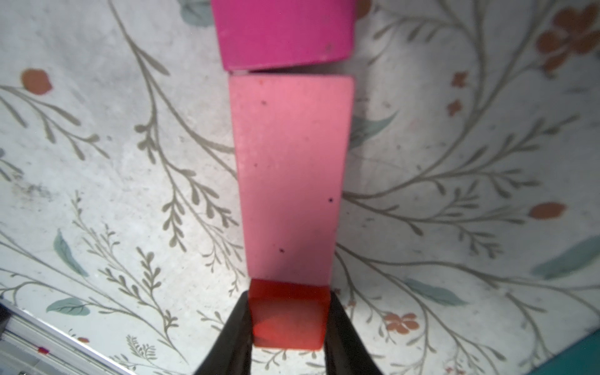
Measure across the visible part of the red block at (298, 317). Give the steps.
True span ≈ 2.9 cm
Edge pixels: (250, 312), (326, 320)
Apparent span = √((326 - 250)² + (320 - 312)²) = 76 px
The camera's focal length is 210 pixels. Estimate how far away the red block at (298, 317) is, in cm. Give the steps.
Depth = focal length · true span / apparent span = 210 · 2.9 / 76 = 8.0 cm
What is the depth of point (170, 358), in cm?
13.4
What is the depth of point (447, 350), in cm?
9.9
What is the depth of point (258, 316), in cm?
8.1
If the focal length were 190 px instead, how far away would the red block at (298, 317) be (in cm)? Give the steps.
Depth = focal length · true span / apparent span = 190 · 2.9 / 76 = 7.2 cm
